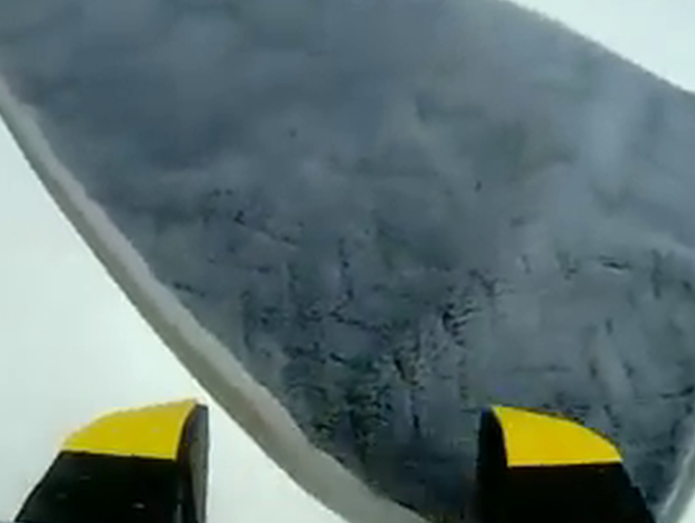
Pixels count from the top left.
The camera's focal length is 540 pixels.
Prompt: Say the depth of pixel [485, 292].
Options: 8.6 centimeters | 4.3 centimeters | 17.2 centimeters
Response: 17.2 centimeters

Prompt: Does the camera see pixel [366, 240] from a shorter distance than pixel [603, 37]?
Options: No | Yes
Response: Yes

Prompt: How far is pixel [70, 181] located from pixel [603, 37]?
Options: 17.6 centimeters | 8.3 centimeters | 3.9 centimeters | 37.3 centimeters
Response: 37.3 centimeters

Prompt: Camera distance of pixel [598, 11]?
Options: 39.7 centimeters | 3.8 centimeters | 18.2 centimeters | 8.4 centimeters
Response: 39.7 centimeters

